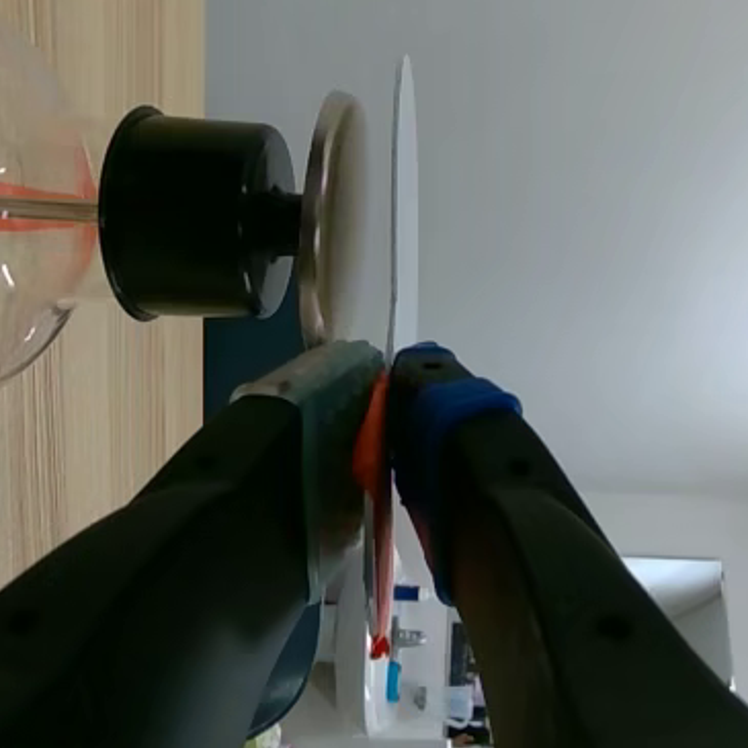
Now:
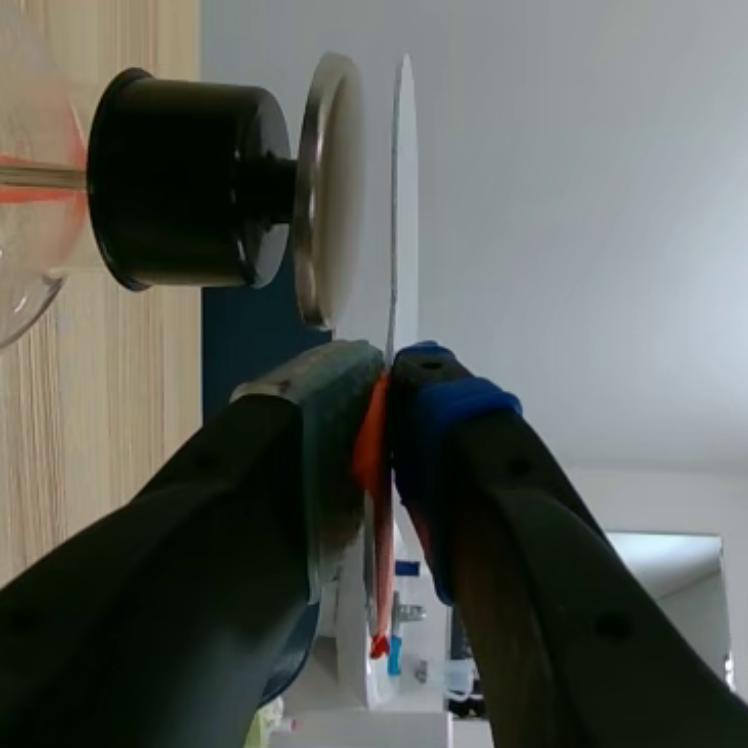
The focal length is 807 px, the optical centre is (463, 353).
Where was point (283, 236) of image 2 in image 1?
[288, 267]
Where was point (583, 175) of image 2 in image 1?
[582, 199]
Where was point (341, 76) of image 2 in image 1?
[345, 110]
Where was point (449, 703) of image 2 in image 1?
[449, 730]
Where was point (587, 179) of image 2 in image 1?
[586, 203]
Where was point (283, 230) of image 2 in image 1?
[288, 262]
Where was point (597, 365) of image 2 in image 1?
[597, 388]
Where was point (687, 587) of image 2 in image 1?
[688, 612]
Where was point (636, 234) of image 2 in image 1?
[636, 258]
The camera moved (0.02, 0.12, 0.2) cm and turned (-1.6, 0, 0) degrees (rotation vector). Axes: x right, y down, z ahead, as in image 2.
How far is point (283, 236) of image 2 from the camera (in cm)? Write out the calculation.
In image 1: (288, 267)
Lens distortion: small
Corrected for the turn = (288, 267) rotated by (1.6, 0, 0) degrees = (287, 244)
Disparity in y = 244 - 236 = 8 px, too small to triangulate
Estimated depth ≈ 14.7 cm
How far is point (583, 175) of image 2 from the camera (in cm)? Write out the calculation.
In image 1: (582, 199)
Lens distortion: small
Corrected for the turn = (582, 199) rotated by (1.6, 0, 0) degrees = (583, 176)
Disparity in y = 176 - 175 = 1 px, too small to triangulate
Estimated depth ≈ 137.6 cm
